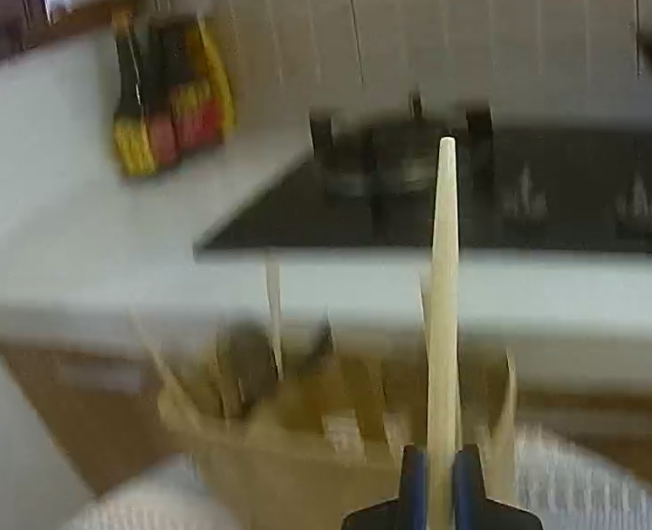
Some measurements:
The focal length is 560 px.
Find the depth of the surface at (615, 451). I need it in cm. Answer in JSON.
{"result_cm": 37.8}

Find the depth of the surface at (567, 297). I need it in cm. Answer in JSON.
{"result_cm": 36.0}

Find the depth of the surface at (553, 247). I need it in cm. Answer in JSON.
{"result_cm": 41.8}

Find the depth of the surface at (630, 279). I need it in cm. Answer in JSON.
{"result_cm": 36.3}

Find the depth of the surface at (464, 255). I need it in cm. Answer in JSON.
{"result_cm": 43.9}

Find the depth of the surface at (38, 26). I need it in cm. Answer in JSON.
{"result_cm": 83.7}

